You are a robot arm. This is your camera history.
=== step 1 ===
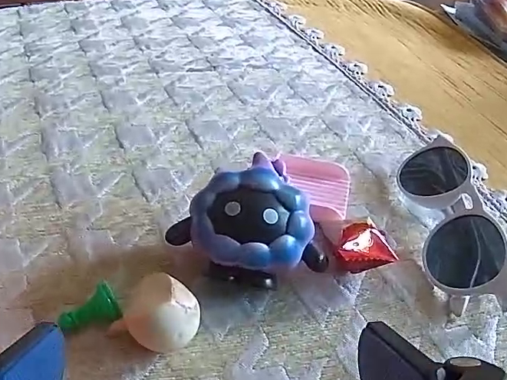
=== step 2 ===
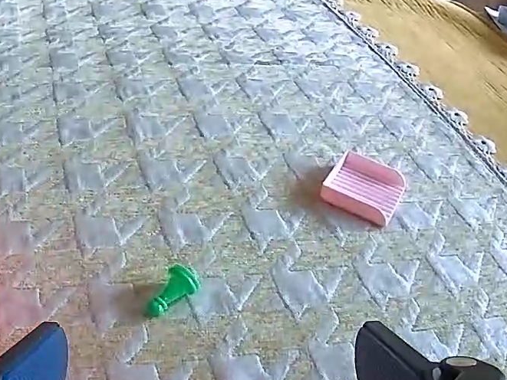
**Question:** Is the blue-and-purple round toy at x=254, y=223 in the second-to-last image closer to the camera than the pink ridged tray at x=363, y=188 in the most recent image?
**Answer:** Yes

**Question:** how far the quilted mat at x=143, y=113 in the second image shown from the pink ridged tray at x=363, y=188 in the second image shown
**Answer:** 147 mm

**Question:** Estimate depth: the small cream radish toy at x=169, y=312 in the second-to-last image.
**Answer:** 201 mm

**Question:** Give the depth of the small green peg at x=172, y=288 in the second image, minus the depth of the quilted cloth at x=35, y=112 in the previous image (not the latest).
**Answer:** -96 mm

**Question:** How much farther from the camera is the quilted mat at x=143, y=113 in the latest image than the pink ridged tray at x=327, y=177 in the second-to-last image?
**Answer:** 62 mm

